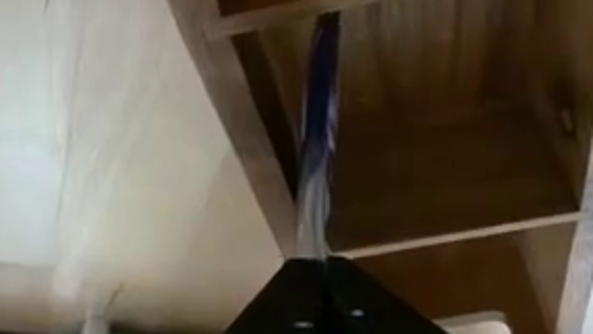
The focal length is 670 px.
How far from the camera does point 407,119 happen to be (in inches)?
7.26

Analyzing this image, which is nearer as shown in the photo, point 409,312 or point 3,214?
point 409,312

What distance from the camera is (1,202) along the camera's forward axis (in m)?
0.216

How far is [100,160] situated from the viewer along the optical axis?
0.204 m

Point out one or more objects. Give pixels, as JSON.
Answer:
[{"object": "dark sachet", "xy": [318, 123]}]

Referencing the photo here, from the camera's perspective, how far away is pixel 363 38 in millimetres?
166

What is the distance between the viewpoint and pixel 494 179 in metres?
0.168

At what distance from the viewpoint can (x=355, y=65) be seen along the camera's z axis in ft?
0.562

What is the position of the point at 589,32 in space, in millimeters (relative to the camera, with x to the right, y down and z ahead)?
(54, -25, 128)

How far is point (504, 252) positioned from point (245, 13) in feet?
0.498

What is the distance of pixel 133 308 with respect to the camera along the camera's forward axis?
27.8 cm

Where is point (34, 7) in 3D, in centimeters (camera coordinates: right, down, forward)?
(-6.4, -3.9, 15.9)

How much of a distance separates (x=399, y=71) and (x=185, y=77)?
57 mm

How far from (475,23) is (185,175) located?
0.323 feet

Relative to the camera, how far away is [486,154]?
6.79 inches

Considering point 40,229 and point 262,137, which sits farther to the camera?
point 40,229

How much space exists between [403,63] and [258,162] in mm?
57

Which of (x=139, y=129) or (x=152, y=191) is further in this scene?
(x=152, y=191)
